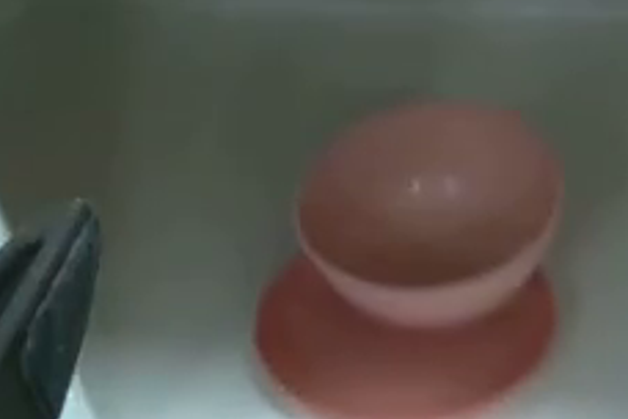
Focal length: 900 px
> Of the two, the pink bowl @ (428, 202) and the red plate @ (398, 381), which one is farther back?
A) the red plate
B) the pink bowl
B
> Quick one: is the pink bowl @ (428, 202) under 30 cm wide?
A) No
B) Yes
B
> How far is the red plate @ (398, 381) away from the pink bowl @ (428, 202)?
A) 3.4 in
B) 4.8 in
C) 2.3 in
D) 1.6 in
B
